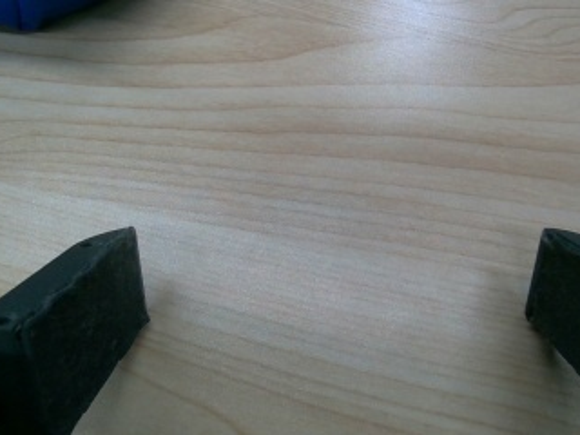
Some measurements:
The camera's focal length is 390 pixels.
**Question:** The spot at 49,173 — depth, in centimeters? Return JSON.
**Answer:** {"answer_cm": 11.6}

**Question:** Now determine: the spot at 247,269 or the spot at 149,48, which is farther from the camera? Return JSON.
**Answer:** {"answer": "spot at 149,48"}

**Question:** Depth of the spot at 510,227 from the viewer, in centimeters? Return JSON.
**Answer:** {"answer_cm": 10.4}

